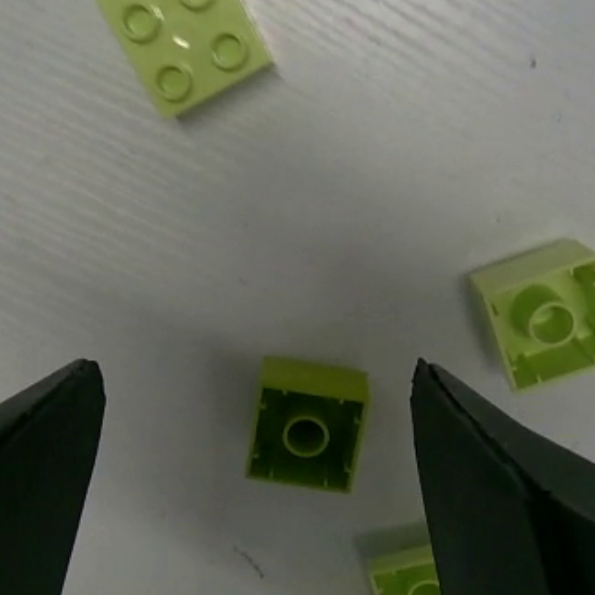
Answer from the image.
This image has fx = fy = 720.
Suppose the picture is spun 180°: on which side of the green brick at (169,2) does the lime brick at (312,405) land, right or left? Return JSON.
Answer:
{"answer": "left"}
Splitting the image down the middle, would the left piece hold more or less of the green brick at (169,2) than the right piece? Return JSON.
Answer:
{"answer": "more"}
